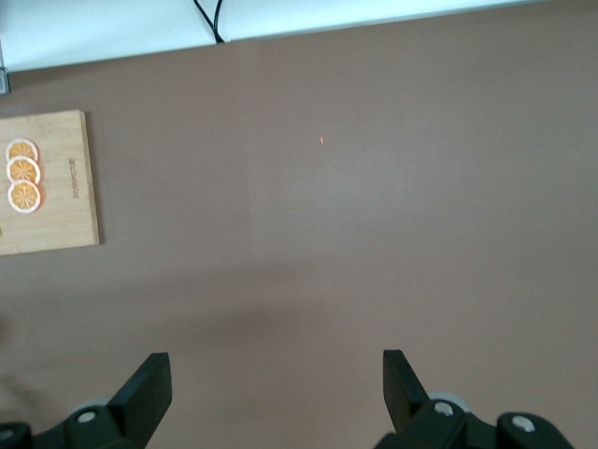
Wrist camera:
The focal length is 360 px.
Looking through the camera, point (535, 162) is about 62.4 centimetres away.
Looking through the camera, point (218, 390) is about 64.0 centimetres away.
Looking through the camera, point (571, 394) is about 62.8 centimetres away.
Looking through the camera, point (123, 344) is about 64.2 centimetres away.
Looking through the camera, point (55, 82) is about 64.0 centimetres away.
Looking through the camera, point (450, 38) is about 62.5 centimetres away.
